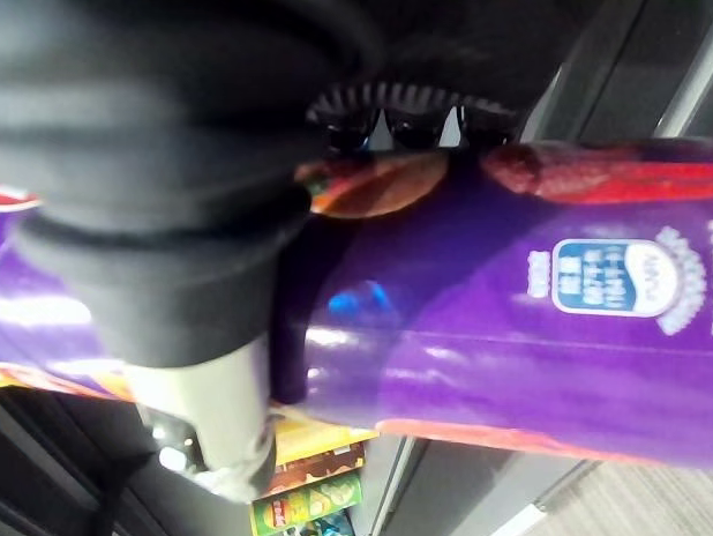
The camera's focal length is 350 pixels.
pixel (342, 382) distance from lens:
8.0 centimetres
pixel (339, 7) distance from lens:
4.8 centimetres
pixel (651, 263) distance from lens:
6.6 centimetres
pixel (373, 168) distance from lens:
9.0 centimetres
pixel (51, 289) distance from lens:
8.6 centimetres
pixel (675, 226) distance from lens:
6.7 centimetres
